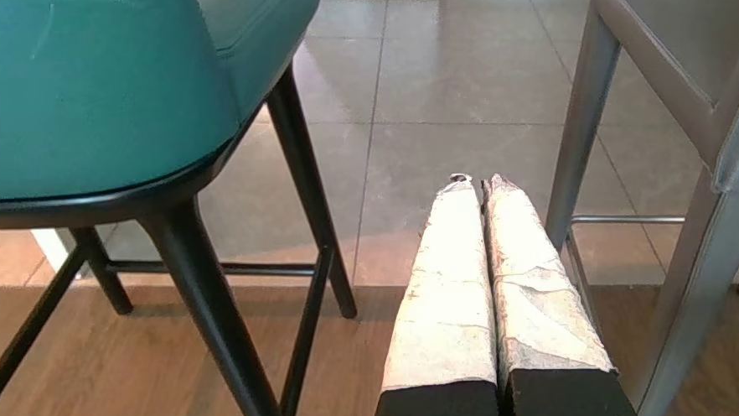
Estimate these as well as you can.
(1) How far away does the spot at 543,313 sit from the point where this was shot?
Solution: 8.8 cm
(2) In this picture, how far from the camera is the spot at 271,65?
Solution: 44.7 cm
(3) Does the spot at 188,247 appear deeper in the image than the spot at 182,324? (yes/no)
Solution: no
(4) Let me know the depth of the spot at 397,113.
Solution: 150.0 cm
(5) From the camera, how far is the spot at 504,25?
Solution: 192.8 cm
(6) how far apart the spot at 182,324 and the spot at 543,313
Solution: 94.6 cm
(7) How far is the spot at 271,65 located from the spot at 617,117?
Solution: 124.0 cm
